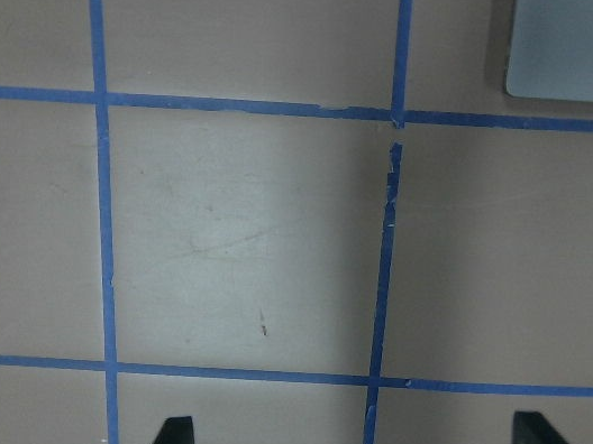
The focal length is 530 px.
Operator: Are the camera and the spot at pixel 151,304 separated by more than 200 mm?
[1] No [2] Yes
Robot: 2
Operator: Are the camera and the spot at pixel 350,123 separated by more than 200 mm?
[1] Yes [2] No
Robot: 1
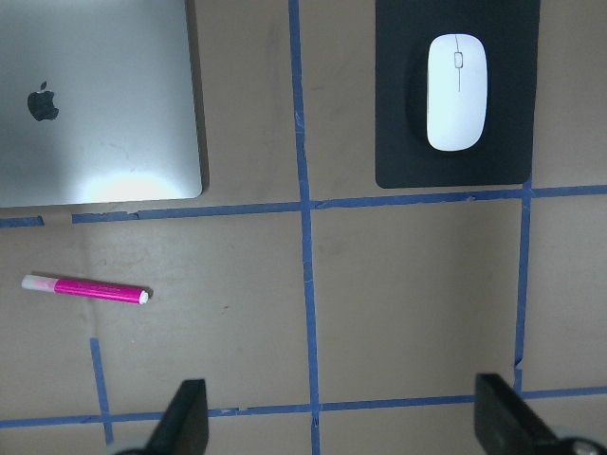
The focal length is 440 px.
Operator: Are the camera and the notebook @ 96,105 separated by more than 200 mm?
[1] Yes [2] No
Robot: 1
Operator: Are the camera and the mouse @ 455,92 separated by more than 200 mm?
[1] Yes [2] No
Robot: 1
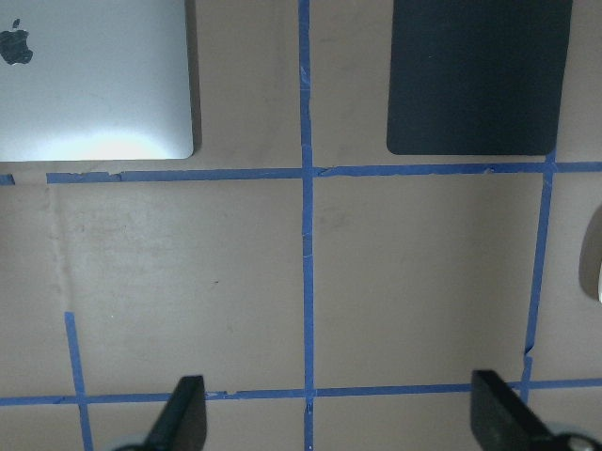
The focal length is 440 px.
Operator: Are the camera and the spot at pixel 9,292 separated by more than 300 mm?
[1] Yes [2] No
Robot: 1
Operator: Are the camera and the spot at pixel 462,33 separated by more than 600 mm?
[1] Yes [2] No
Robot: 2
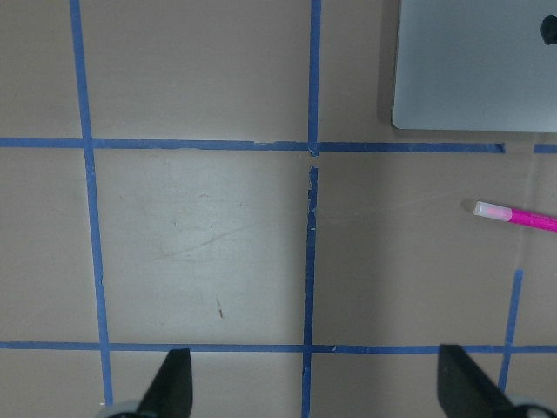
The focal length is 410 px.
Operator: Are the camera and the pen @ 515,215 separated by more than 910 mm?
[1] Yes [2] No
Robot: 2
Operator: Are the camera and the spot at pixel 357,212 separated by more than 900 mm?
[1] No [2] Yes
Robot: 1
